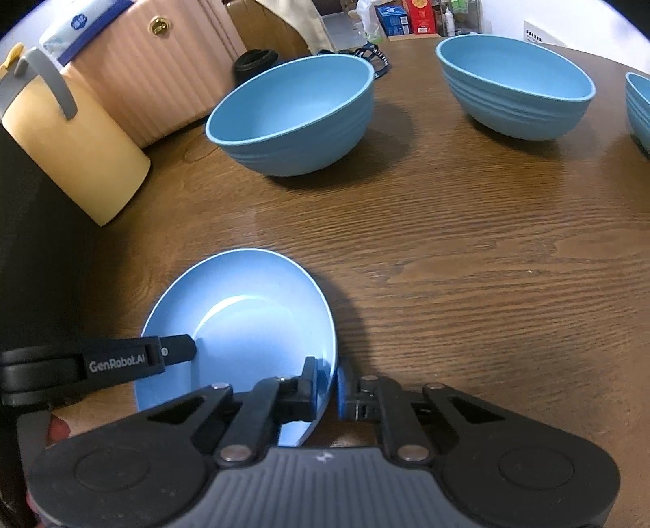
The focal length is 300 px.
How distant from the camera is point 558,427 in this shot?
0.395 ft

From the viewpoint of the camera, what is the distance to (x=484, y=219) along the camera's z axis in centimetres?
18.7

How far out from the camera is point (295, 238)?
0.226 m

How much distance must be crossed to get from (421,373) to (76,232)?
1.375 feet

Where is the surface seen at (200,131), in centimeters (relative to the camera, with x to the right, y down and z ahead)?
(-18.4, -23.7, 37.0)

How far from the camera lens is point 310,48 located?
466 millimetres

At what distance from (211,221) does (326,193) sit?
11.3 cm

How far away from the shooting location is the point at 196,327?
7.36 inches

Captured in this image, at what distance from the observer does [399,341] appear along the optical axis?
0.171 metres

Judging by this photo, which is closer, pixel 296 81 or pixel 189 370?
pixel 189 370

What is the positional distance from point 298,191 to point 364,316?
0.418 ft

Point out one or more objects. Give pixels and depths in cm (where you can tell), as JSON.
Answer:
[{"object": "large blue bowl", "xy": [293, 118], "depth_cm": 26.8}, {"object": "pink ribbed case", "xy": [154, 68], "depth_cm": 27.3}, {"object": "cream cylinder", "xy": [77, 150]}]

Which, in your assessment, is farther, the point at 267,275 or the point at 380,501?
the point at 267,275

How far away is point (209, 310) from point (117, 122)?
404mm

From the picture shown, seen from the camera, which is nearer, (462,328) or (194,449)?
(194,449)

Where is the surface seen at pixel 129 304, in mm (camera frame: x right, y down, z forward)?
(-196, 11, 256)

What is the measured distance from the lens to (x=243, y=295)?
0.186 m

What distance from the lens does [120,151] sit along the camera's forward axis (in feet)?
1.008
